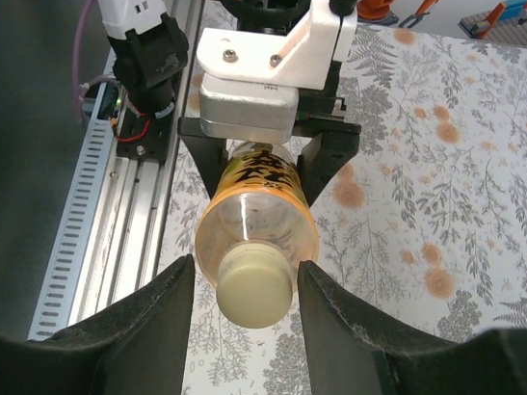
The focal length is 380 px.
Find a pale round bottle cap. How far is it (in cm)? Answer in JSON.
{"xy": [255, 287], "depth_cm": 14.3}
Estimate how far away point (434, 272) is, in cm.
52.4
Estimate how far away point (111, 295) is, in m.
0.466
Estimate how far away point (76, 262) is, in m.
0.475
